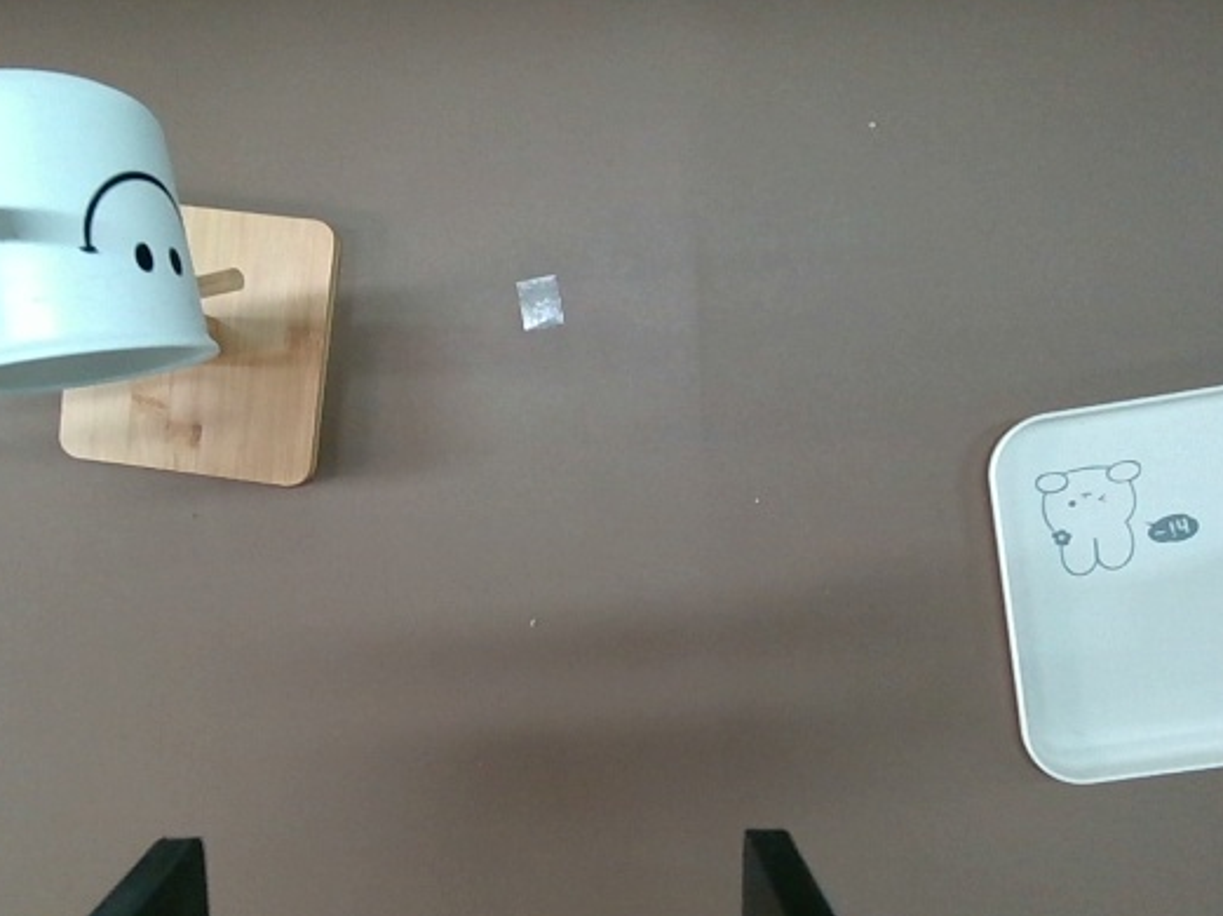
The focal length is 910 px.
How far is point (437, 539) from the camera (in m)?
0.559
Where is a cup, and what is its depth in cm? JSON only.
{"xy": [48, 278], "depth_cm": 27.3}
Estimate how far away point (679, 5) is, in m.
0.528
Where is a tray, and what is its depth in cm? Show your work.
Location: (1137, 510)
Edge pixels: (1131, 403), (1177, 769)
Size in the image = √((1177 - 1131)² + (769 - 403)²) = 369 px
Physical size ≈ 21.7 cm
Distance = focal length · physical size / size in the image = 910 · 21.7 / 369 = 53.5 cm
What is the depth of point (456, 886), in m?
0.572
